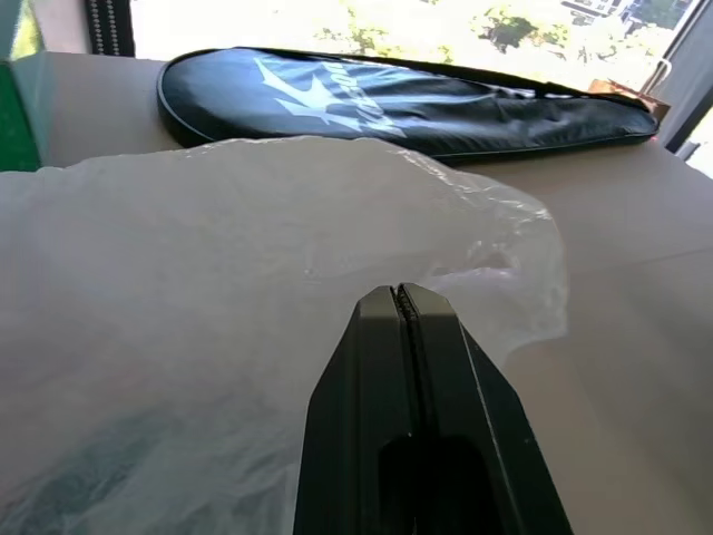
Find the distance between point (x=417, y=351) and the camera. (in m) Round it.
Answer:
About 0.07 m from the camera.
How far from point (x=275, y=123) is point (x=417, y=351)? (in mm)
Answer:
It comes to 341 mm.
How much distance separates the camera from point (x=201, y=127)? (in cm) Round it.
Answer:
35 cm or so.
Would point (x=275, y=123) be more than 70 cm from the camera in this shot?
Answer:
No
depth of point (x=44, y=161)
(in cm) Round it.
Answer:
That's 28 cm.
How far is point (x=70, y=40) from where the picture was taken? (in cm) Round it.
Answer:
Approximately 60 cm.
